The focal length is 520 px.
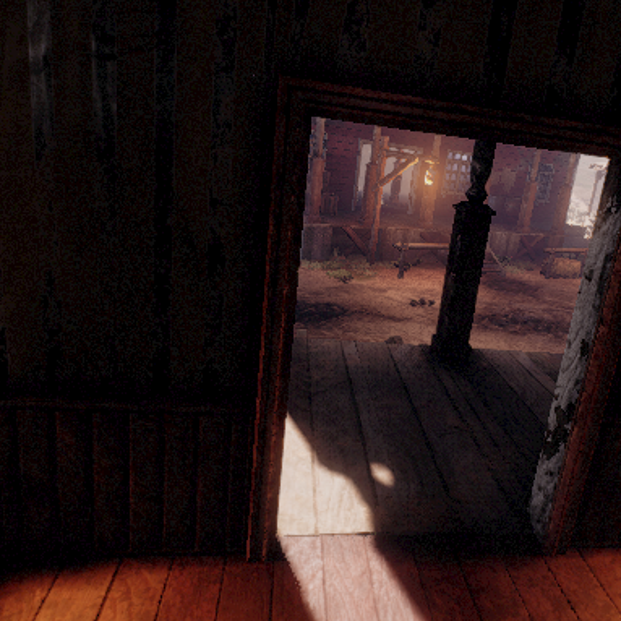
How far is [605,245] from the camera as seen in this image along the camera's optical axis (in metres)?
2.44

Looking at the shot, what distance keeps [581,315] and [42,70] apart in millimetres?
2687

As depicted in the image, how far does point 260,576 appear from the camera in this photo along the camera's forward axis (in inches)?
105

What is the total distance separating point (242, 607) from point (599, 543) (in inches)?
80.0

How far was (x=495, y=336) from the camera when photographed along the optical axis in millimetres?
9309

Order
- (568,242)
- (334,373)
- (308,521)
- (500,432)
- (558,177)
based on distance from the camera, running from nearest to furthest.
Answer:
(308,521) → (500,432) → (334,373) → (558,177) → (568,242)

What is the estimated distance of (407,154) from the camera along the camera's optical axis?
40.8 feet

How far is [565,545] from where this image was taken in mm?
2819

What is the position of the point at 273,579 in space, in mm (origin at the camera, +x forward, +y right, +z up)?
(2657, -160, -1320)

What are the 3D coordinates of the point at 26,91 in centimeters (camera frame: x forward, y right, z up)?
(214, -106, 84)

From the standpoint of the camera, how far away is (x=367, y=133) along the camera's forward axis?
53.7 feet

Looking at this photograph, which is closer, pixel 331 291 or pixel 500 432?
pixel 500 432

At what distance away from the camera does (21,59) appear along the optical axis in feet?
6.89

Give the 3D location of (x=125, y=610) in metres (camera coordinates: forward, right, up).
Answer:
(2.49, -0.79, -1.32)

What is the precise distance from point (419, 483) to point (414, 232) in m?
12.1

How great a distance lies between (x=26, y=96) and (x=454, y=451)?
3.27 m

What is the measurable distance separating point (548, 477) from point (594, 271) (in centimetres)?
123

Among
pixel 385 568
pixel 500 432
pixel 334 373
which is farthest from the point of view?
pixel 334 373

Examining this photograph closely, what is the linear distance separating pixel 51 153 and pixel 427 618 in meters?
2.62

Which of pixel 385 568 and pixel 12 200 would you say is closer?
pixel 12 200

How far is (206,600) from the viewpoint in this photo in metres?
2.54

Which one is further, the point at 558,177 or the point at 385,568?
the point at 558,177

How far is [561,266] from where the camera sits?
14.6 metres
